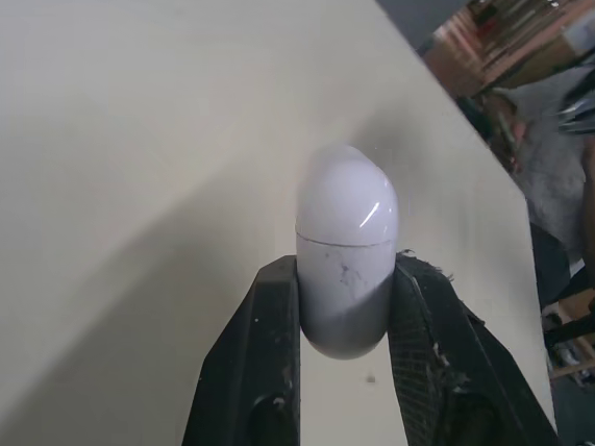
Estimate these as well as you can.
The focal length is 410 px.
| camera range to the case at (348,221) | 2.9 inches |
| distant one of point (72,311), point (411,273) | Point (72,311) |
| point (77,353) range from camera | 4.2 inches |
